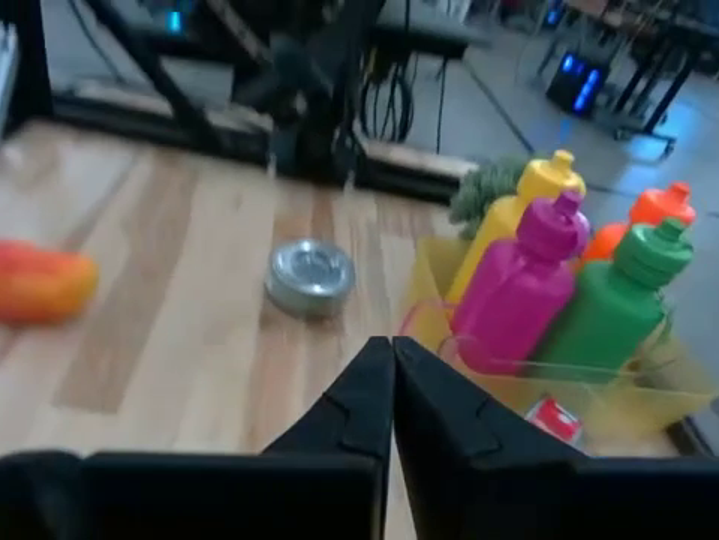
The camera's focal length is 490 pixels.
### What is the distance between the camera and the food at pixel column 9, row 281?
35.4 cm.

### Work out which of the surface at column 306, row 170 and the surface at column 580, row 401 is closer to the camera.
The surface at column 580, row 401.

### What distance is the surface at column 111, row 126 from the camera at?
62.0 cm.

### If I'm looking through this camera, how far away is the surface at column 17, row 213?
46.9 cm.

